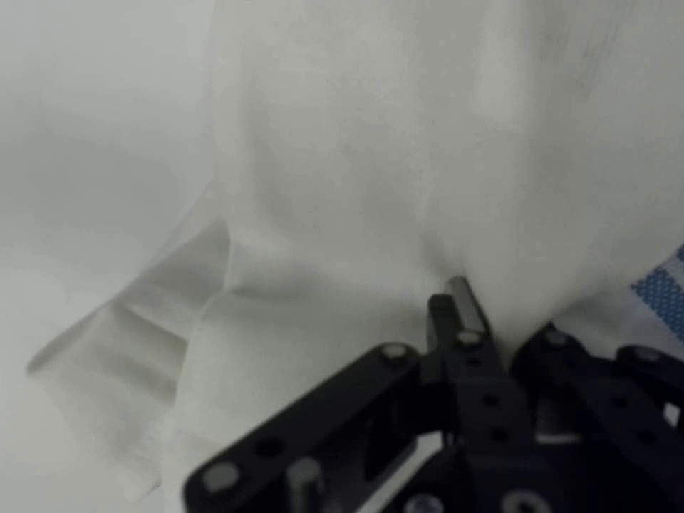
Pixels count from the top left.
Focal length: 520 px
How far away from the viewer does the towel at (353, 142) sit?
155 millimeters
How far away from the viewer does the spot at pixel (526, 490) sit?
73 millimeters
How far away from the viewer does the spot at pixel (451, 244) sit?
148 millimeters
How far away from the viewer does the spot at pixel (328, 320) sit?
163 millimeters
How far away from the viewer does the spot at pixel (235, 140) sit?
165 millimeters
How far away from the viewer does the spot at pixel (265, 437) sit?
96 millimeters
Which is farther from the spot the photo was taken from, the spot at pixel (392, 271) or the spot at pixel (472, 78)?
the spot at pixel (392, 271)
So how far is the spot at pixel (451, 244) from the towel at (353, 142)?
42 millimeters
